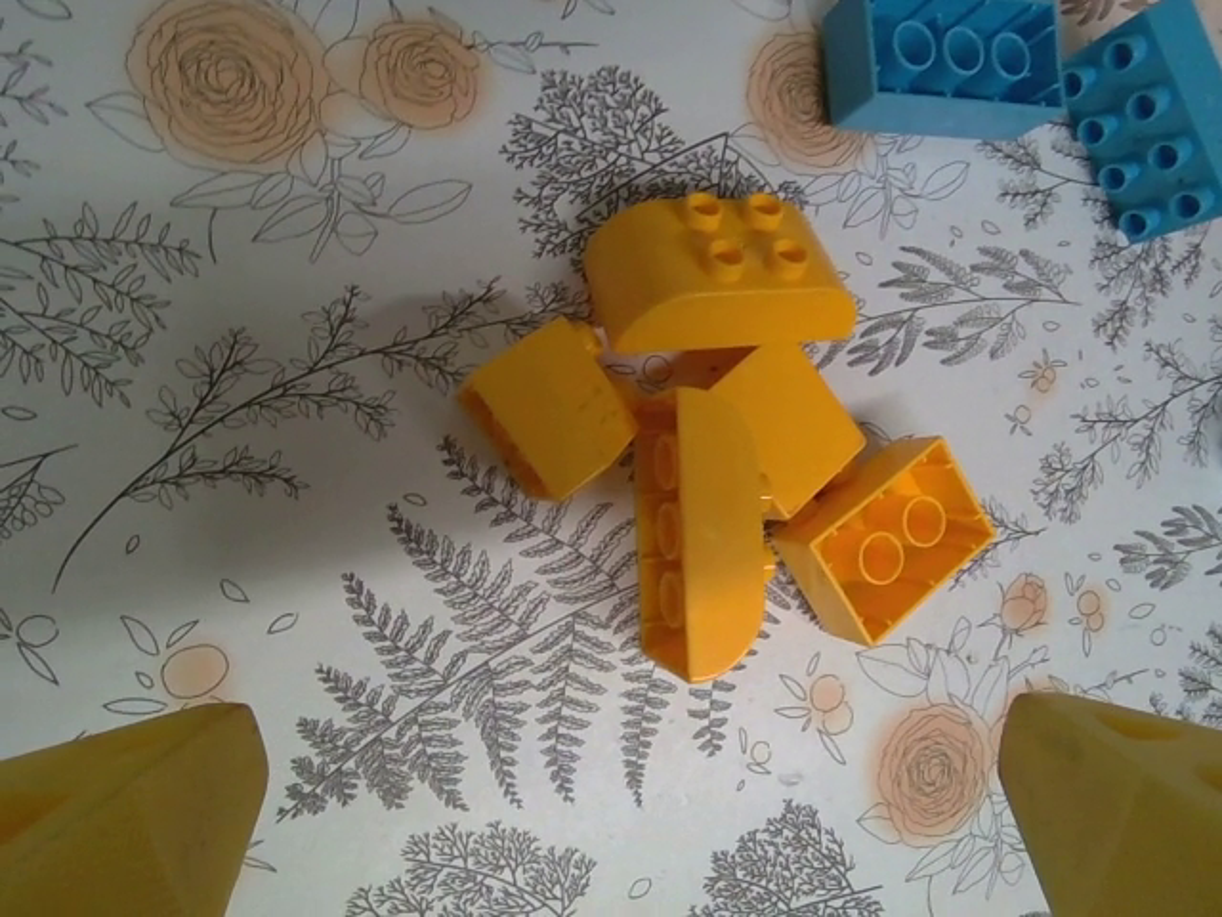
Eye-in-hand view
If the items were listed from top to bottom as they appear in the image, would the yellow lego located at (697, 272) come before the blue rectangular plastic brick located at (936, 67)?
no
Which of the blue rectangular plastic brick located at (936, 67) or the yellow lego located at (697, 272) leaves more empty space between itself and the top of the image?
the yellow lego
In a right-to-left scan of the image, is the blue rectangular plastic brick located at (936, 67) met after or before the midpoint?
before
A bar sliding in from the right side of the image would reach which one last, the blue rectangular plastic brick located at (936, 67) or the yellow lego located at (697, 272)?
the yellow lego
